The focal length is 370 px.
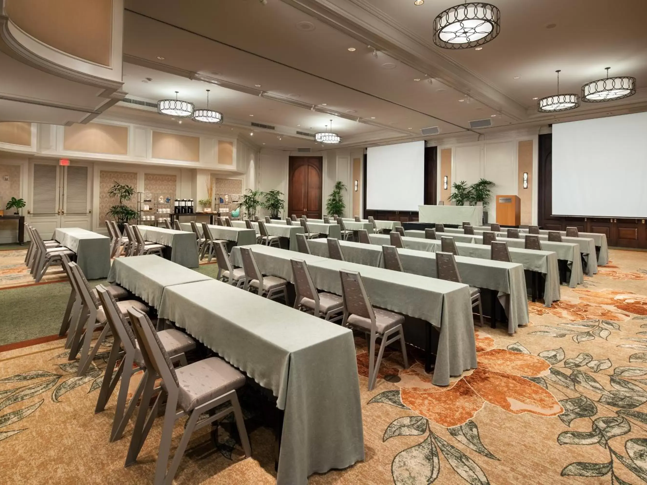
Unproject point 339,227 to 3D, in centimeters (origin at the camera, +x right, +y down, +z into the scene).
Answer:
(45, -41, 1010)

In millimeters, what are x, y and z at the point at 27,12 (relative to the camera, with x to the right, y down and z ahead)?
(-2514, -1952, 3265)

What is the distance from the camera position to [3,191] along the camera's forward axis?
11506 millimetres

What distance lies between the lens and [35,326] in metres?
4.10

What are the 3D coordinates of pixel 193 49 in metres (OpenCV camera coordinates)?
(-2.40, -3.58, 7.03)

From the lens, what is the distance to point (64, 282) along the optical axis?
6.22m

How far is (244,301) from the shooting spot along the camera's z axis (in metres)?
2.50

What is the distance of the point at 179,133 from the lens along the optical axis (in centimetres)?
1351

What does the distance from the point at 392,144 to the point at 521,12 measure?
33.2 ft

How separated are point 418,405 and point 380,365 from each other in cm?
66

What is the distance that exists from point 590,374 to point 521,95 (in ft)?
31.4

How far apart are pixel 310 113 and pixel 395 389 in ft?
36.5

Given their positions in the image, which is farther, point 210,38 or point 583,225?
point 583,225

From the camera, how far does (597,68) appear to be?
827cm

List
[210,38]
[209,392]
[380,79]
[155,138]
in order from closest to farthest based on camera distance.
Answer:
1. [209,392]
2. [210,38]
3. [380,79]
4. [155,138]

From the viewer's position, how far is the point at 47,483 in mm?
1847

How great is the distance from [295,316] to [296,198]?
54.9ft

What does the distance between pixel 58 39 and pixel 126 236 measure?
6.18m

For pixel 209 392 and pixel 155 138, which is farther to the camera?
pixel 155 138

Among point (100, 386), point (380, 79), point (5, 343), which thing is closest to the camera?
point (100, 386)

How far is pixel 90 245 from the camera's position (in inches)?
253

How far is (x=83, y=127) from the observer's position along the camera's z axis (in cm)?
1177

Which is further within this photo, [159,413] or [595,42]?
[595,42]
